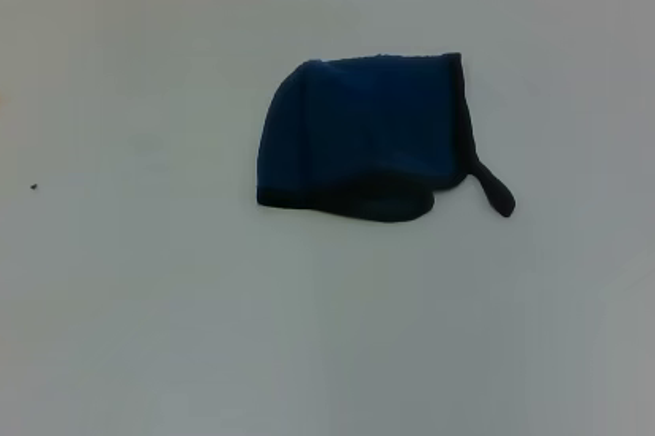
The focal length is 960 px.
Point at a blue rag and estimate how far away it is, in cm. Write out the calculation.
Pixel: (368, 135)
Edges: (262, 141), (473, 136)
Apparent span = sqrt((473 - 262)^2 + (141 - 136)^2) = 211 px
True span ≈ 13.3 cm
Distance from the camera = focal length * true span / apparent span = 960 * 13.3 / 211 = 60.5 cm
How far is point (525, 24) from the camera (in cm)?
67.3
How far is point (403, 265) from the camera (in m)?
0.569
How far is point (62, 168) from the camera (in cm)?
60.9
